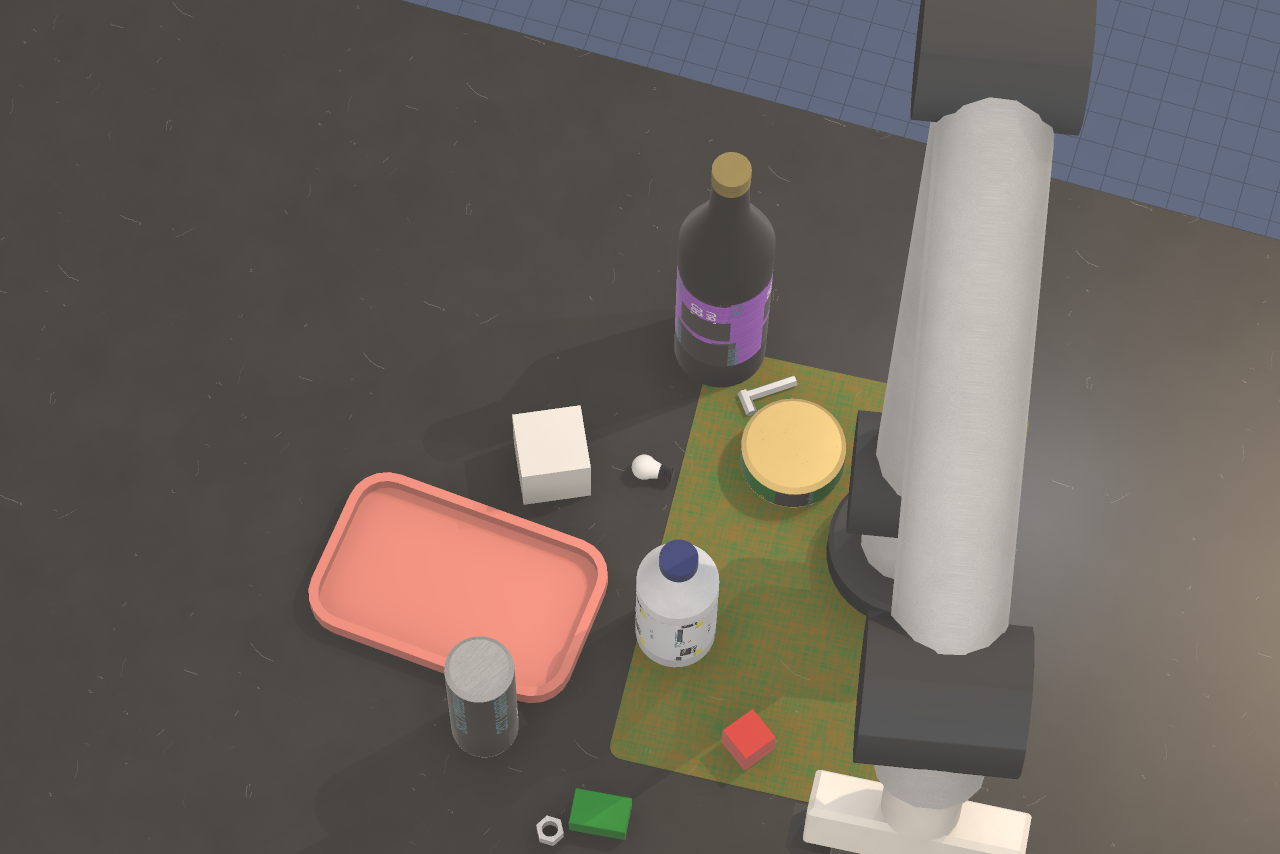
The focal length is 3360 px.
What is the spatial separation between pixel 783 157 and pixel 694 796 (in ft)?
1.894

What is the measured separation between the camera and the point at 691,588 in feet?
8.404

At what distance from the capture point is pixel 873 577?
266.5cm

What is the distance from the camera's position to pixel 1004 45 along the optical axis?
6.537 feet

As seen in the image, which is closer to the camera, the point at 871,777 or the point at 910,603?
the point at 910,603

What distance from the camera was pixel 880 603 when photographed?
8.716 ft

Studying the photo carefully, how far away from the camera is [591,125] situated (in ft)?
9.437

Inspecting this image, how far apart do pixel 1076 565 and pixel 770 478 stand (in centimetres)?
25.7

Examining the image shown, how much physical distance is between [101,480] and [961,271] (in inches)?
37.98

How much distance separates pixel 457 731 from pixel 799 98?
1212 millimetres

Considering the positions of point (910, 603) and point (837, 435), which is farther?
point (837, 435)

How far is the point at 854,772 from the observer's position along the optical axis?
8.640ft

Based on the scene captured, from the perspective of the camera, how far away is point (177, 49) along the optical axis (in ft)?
9.530

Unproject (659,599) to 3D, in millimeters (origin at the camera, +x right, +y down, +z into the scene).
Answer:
(15, 132, 2569)

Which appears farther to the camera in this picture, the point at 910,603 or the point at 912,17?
the point at 912,17

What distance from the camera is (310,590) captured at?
2678 millimetres

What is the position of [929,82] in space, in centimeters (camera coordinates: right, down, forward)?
(17.3, -20.6, 200.2)
